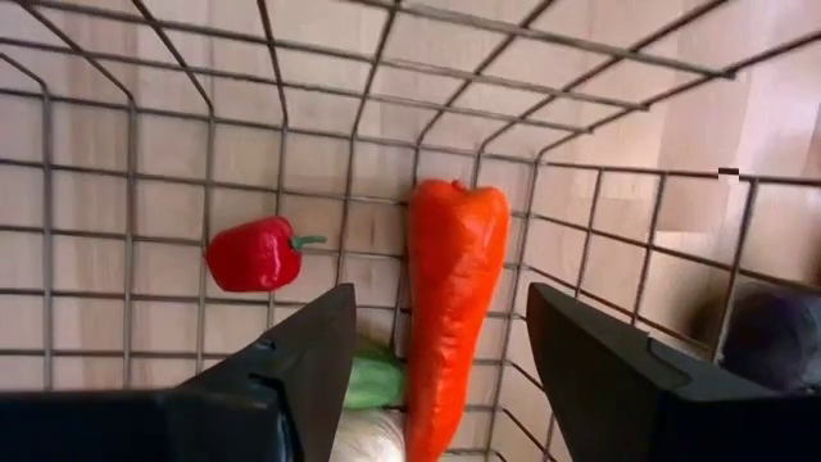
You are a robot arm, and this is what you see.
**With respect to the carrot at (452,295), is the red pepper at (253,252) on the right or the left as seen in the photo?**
left

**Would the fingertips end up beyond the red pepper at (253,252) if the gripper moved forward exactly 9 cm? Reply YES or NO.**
YES

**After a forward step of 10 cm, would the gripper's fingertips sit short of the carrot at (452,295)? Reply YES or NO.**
NO

